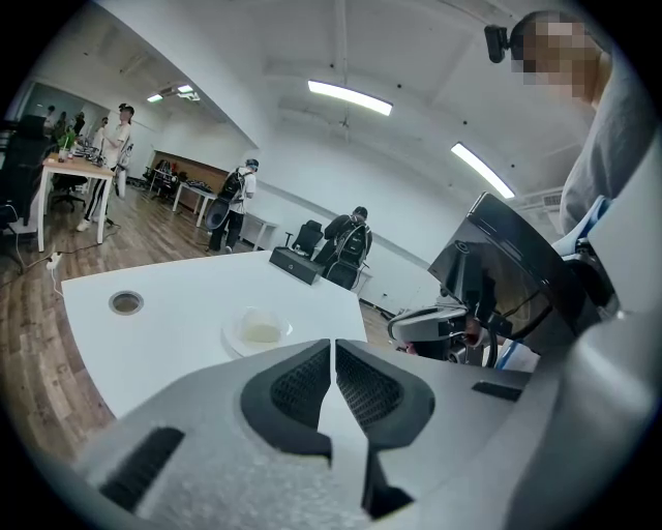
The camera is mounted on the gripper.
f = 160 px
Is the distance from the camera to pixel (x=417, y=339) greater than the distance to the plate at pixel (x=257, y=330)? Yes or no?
No.
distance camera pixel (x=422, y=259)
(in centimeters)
It's 288 cm away.
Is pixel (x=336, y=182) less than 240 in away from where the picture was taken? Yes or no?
Yes.
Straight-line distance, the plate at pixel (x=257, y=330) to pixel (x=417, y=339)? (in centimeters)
Approximately 29 cm.
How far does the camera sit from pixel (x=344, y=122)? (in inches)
Depth: 88 in.
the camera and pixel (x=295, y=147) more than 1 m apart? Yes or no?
Yes.
